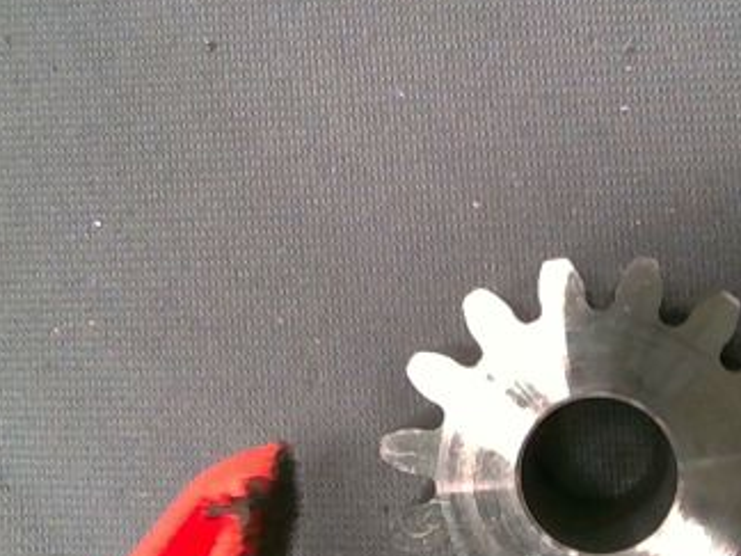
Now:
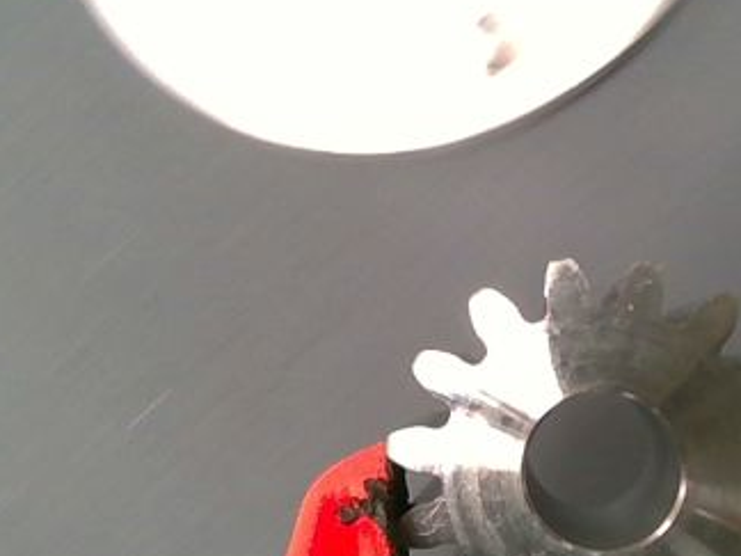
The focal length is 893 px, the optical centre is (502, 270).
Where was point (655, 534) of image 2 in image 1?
moved
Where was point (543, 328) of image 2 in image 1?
moved
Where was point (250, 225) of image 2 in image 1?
out of view
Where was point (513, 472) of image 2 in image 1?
moved
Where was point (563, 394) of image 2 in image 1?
moved
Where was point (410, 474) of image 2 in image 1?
on the gripper
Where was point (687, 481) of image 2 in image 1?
moved
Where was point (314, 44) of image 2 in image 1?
out of view
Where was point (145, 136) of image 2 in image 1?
out of view
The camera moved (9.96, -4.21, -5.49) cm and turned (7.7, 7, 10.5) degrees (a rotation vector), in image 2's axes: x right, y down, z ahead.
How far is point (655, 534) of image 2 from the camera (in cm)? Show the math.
In image 1: it moved, so can't triangulate
Depth ≈ 7.8 cm
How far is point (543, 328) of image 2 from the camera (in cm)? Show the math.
In image 1: it moved, so can't triangulate
Depth ≈ 8.3 cm
